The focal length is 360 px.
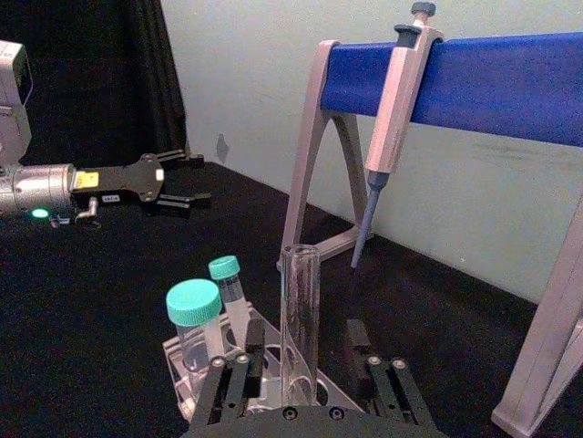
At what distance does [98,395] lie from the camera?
12.48 inches

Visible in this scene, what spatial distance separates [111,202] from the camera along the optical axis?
415 mm

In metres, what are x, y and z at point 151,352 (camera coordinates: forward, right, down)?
(0.361, -0.139, 0.135)

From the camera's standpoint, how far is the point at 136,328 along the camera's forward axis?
0.39 metres

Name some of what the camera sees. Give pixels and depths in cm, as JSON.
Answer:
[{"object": "test tube", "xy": [300, 310], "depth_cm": 14.0}]

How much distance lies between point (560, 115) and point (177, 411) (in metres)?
0.36

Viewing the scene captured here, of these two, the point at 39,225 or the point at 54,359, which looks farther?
the point at 39,225

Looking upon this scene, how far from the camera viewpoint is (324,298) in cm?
42.5

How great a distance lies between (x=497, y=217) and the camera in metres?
0.41

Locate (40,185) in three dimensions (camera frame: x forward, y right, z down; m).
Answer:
(0.381, -0.267, -0.036)

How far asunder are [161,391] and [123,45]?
91.8cm

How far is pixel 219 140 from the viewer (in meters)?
0.92

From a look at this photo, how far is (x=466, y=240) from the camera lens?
45.0 centimetres

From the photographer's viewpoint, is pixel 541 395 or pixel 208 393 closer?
pixel 208 393

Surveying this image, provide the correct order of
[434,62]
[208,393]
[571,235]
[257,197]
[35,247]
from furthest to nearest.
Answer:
[257,197] > [35,247] > [434,62] > [571,235] > [208,393]

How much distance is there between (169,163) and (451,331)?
0.38 metres

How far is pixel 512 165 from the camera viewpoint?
38.2 cm

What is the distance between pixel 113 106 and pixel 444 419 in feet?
3.32
